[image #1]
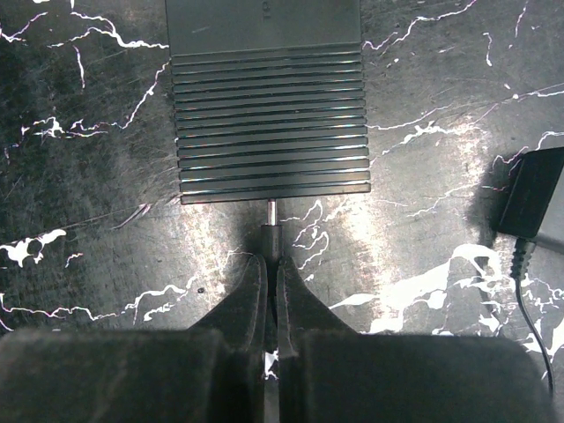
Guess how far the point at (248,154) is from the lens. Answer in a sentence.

The camera is 6.1 inches from the point at (248,154).

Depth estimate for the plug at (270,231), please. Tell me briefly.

Depth: 5.6 inches.

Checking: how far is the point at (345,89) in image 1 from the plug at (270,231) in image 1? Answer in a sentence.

That's roughly 2.6 inches.

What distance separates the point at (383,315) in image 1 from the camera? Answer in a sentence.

It's about 6.3 inches away.

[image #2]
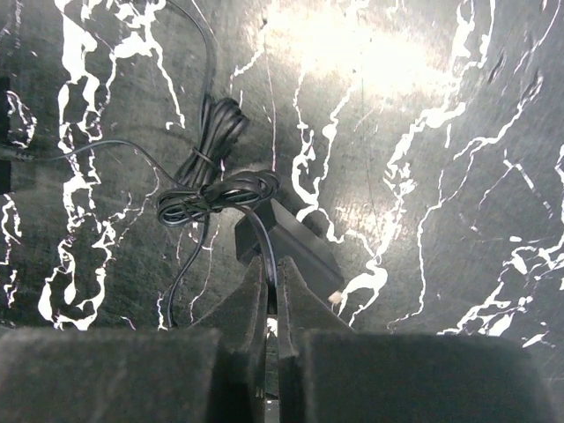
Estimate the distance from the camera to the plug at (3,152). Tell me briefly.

7.9 inches from the camera.

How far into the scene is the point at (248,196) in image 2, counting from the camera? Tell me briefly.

Close to 7.8 inches.

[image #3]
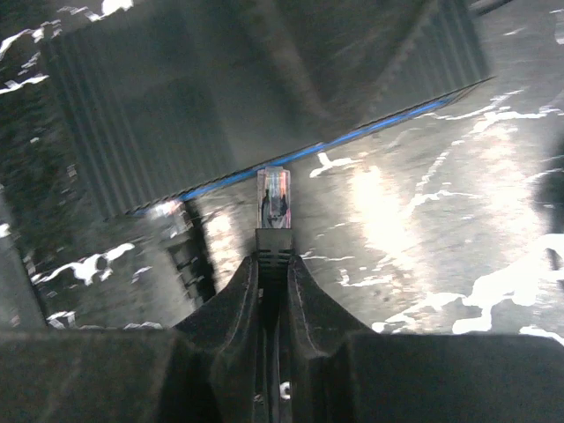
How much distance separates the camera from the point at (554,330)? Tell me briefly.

Depth: 5.9 inches.

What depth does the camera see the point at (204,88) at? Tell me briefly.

5.0 inches.

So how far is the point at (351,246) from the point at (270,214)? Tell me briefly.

About 1.5 inches, straight-line.

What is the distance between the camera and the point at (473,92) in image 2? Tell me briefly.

Approximately 7.9 inches.

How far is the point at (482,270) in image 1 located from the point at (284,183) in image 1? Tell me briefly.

About 3.6 inches apart.

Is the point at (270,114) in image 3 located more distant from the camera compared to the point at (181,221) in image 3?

no

